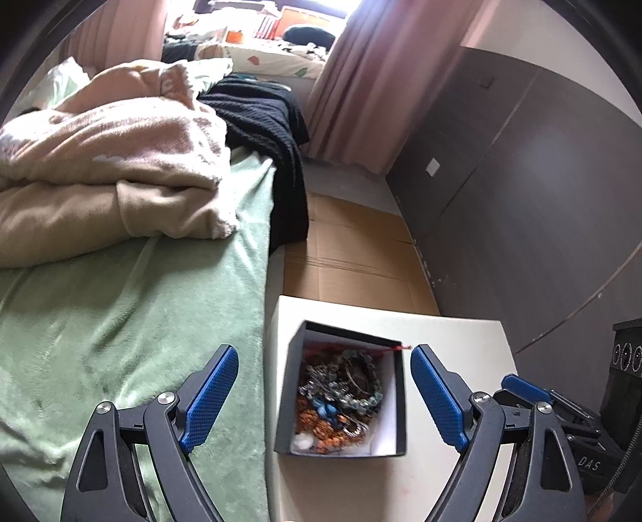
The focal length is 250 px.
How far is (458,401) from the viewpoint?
0.232 ft

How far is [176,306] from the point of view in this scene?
23.2 cm

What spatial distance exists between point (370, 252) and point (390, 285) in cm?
18.4

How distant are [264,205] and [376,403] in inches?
13.42

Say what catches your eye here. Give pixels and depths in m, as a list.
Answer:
- green-blanketed bed (120,321): 0.191 m

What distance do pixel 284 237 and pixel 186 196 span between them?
0.632 m

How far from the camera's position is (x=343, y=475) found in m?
0.185

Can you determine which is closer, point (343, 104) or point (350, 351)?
point (350, 351)

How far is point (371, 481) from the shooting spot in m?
0.187

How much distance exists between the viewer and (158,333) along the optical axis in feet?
0.681

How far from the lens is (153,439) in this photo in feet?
0.162

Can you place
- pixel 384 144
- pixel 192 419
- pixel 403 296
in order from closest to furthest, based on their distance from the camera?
pixel 192 419 → pixel 403 296 → pixel 384 144

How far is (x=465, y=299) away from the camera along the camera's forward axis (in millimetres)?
891

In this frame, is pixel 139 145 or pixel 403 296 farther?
pixel 403 296

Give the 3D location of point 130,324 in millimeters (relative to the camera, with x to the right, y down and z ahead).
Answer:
(-201, 48, 198)

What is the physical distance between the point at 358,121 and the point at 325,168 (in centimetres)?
37.4

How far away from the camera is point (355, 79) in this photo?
1.007 meters

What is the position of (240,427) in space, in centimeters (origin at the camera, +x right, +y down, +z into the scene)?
(-7.6, 13.7, 18.8)
